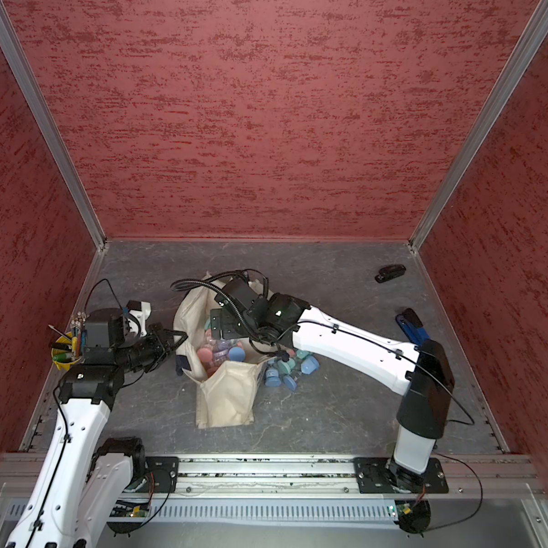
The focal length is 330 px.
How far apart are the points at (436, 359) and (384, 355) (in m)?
0.068
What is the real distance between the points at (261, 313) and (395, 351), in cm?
22.7
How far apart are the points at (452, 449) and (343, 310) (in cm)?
43.9
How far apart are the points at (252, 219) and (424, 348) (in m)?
0.808
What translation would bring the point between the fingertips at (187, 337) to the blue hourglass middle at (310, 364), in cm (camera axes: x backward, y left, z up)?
-15.1, -31.0, -10.5
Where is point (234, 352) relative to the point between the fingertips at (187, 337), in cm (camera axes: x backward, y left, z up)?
-9.3, -10.4, -5.8
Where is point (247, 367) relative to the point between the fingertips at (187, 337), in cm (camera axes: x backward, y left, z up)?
6.2, -13.7, -5.1
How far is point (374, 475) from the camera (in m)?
0.750
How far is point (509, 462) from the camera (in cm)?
78.8
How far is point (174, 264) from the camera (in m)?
1.166
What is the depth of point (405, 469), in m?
0.644
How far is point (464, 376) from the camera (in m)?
0.957
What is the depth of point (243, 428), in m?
0.823
